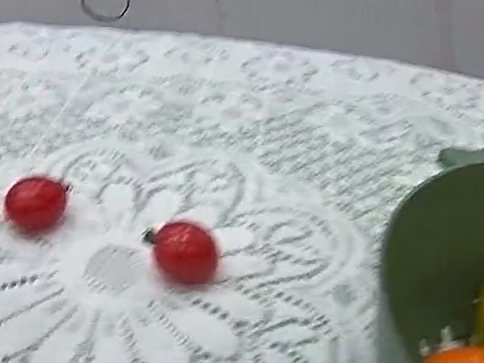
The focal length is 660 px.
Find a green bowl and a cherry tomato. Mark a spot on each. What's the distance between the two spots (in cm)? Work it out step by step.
Green bowl: pixel (465, 221), depth ≈ 24.8 cm
Cherry tomato: pixel (35, 205), depth ≈ 33.4 cm
Offset in the image plane ≈ 19.0 cm
Depth offset = 33.4 − 24.8 = 8.6 cm
Distance = √(offset in the image plane² + depth offset²) = √(19.0² + 8.6²) = 20.9 cm
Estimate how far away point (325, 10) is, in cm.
143.6
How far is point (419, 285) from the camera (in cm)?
24.4
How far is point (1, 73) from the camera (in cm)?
50.7
